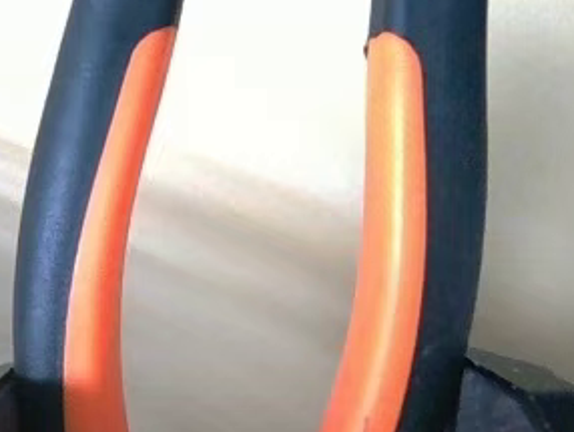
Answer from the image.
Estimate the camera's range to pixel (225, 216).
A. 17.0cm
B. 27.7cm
A.
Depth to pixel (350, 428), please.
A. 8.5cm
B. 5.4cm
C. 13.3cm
A.
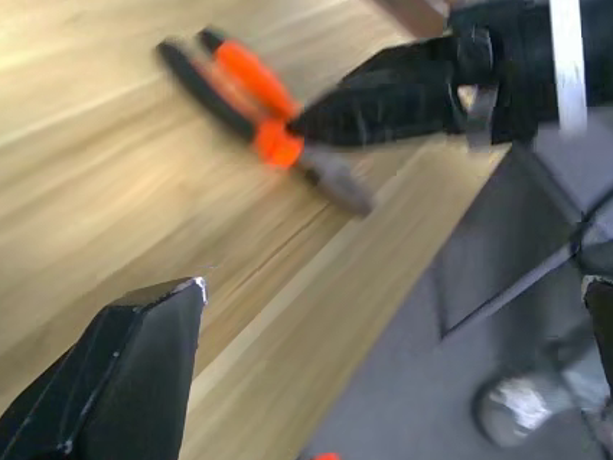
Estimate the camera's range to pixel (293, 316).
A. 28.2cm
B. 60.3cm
A.
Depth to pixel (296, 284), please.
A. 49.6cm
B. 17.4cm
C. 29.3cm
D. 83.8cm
C.
